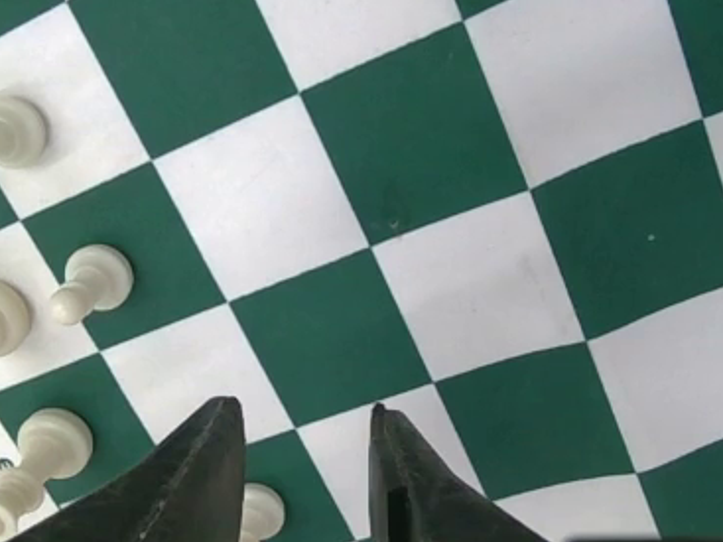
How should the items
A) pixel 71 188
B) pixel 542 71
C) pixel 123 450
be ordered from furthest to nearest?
pixel 123 450, pixel 71 188, pixel 542 71

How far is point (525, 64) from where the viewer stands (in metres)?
0.173

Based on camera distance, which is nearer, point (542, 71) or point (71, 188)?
point (542, 71)

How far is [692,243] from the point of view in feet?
0.599

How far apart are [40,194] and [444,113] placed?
0.094 meters

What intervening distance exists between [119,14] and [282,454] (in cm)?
11.1

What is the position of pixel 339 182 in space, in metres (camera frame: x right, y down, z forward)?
(-0.005, -0.019, 0.186)

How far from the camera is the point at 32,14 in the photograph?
0.180m

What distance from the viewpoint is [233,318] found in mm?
201

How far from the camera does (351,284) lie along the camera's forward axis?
19.5 cm

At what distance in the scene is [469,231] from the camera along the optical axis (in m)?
0.187

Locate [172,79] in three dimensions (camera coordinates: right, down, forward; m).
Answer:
(-0.040, -0.041, 0.182)

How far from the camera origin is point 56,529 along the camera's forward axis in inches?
3.38

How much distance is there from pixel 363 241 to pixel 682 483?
0.097 metres

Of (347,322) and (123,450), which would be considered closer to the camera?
(347,322)

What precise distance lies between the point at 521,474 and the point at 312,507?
0.055 meters

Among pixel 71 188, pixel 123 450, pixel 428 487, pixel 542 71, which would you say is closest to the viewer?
pixel 428 487

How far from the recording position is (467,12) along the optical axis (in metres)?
0.170

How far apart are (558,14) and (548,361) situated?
0.076 metres

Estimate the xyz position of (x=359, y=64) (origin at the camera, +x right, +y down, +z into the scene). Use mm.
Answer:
(0, -42, 177)

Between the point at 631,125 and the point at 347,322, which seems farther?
the point at 347,322

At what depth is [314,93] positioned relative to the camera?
18.0 cm

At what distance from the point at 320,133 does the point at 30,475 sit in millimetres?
106
